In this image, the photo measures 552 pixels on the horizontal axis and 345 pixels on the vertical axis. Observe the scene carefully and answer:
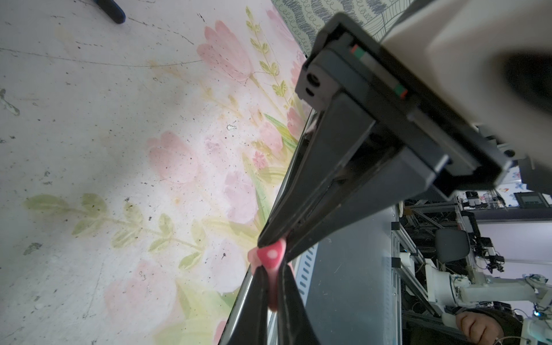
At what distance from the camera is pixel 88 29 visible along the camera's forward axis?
0.209m

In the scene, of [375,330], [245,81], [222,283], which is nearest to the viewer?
[222,283]

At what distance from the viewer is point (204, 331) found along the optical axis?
0.224 meters

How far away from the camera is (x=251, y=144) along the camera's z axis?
33.4 centimetres

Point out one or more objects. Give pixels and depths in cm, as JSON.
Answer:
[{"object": "sixth pig", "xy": [270, 256], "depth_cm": 9.0}]

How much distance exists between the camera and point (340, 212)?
0.090 metres

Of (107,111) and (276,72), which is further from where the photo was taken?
(276,72)

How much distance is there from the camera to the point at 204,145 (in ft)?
0.895

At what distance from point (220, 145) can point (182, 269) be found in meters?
0.159

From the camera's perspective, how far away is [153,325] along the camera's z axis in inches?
7.63

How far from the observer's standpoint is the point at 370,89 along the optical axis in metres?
0.084

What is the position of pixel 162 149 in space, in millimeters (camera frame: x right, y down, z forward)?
(-133, -21, 234)

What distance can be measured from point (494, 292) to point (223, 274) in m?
0.975

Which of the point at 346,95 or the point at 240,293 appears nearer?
the point at 346,95

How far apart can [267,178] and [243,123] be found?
0.098 metres

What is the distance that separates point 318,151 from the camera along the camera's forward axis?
8.8cm

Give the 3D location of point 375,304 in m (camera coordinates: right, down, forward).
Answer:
(0.267, 0.331, 0.499)

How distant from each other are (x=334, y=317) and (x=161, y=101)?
46.4 cm
